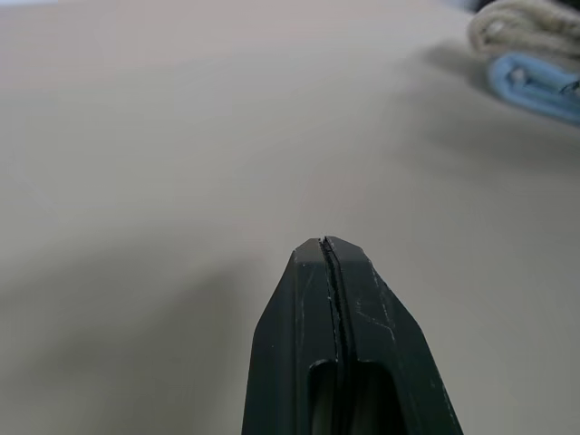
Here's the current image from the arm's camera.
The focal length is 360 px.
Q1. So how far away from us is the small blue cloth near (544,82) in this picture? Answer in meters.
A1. about 0.324 meters

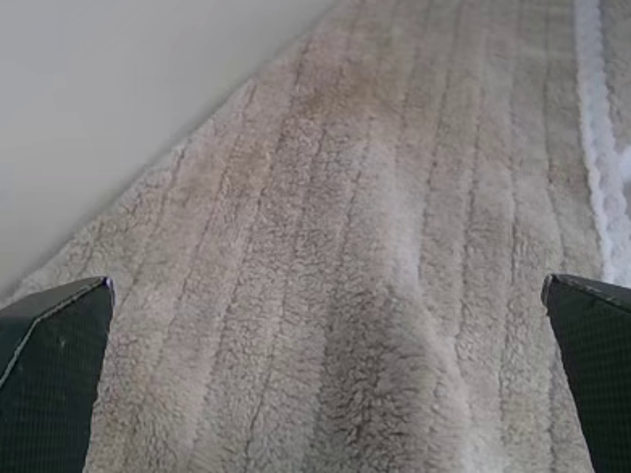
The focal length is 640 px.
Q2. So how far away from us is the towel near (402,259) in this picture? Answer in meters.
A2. about 0.145 meters

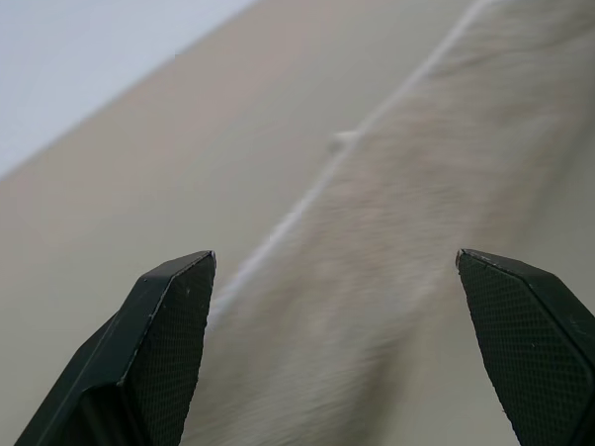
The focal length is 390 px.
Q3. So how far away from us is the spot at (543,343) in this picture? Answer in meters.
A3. about 0.067 meters

